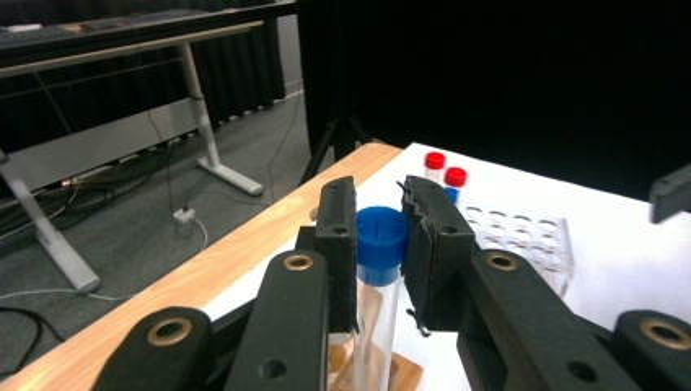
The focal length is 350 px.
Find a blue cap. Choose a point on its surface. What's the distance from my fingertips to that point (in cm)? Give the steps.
Where the fingertips would meet: pixel (377, 216), depth ≈ 11.2 cm
Blue cap: pixel (382, 225), depth ≈ 8.9 cm
Ahead = object depth - fingertip depth = 8.9 - 11.2 = -2.3 cm
Right of the fingertips ≈ -0.1 cm
Down from the fingertips ≈ 0.1 cm
Distance = √(ahead² + right² + down²) = √((-2.3)² + (-0.1)² + 0.1²) = 2.3 cm
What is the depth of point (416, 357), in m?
0.314
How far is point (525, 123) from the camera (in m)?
1.011
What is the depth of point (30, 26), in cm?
129.9
